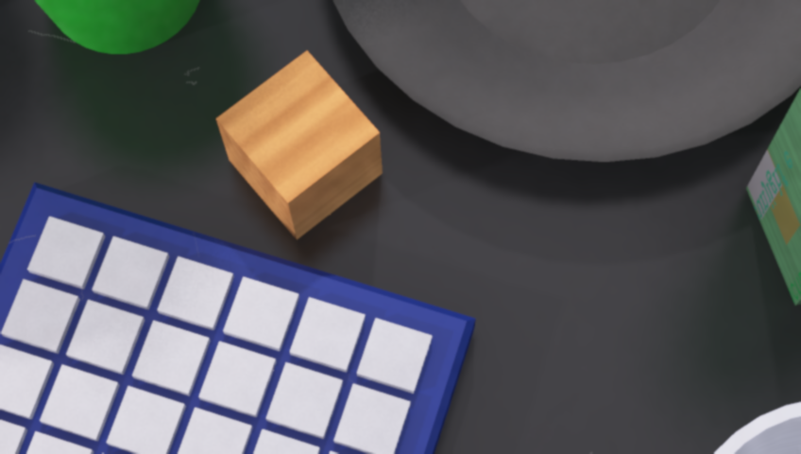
Q1. what's the real distance the surface at (758, 1) to the surface at (537, 422)
(Unit: millimeters) Format: JSON
A1. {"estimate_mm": 140}

Q2. How far back from the lens is the block at (301, 144)? (Unit: millimeters) Format: JSON
A2. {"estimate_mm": 444}

Q3. Estimate how far the surface at (628, 361) lies from the surface at (470, 129) in the physical scene. (Unit: millimeters) Format: JSON
A3. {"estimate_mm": 78}

Q4. Estimate the real-world distance between the surface at (81, 261) and the block at (301, 144). (Unit: millimeters) Format: JSON
A4. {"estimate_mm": 69}

Q5. Quick check: how far is the surface at (533, 135) from the surface at (325, 81)? (Unit: millimeters) Format: JSON
A5. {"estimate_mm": 60}

